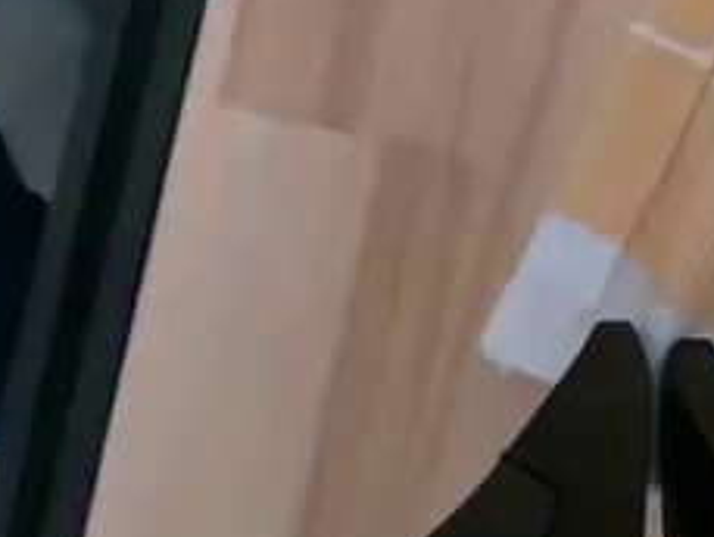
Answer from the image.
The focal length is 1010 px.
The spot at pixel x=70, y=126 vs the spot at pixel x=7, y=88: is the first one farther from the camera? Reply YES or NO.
NO
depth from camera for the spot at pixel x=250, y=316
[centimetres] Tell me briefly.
Estimated at 16.8cm.
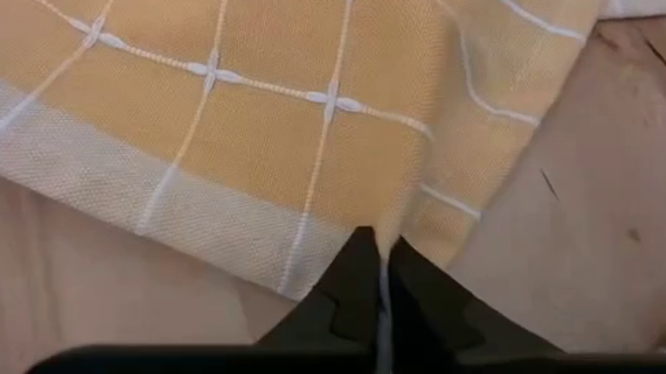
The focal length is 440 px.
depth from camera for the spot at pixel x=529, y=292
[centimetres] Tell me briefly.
Estimated at 11.1cm.
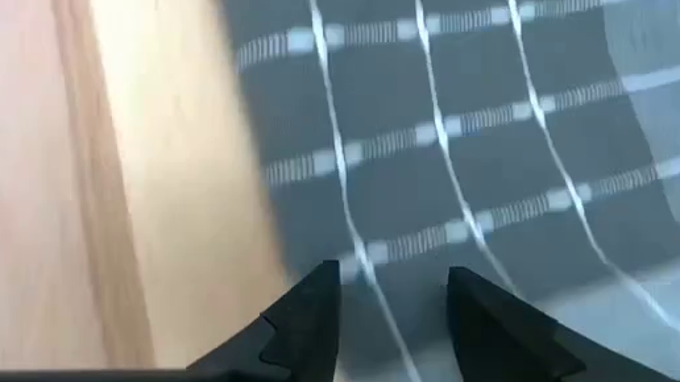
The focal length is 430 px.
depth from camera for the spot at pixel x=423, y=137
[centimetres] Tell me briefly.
Estimated at 12.2cm.
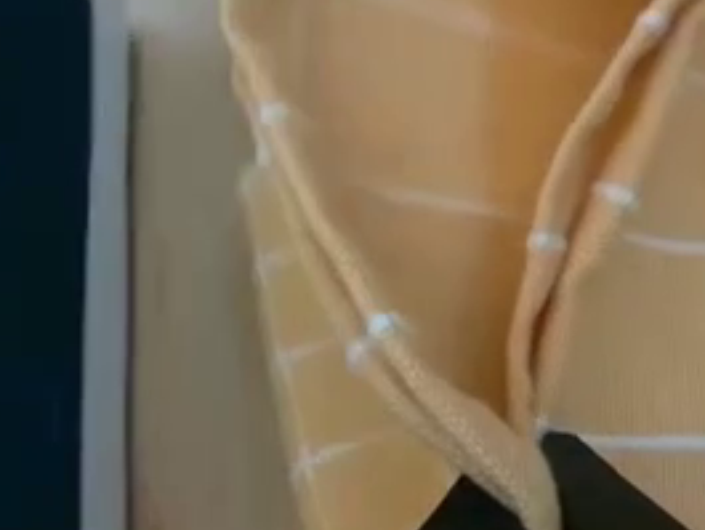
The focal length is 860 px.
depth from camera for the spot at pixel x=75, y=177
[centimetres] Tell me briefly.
Estimated at 32.8cm.
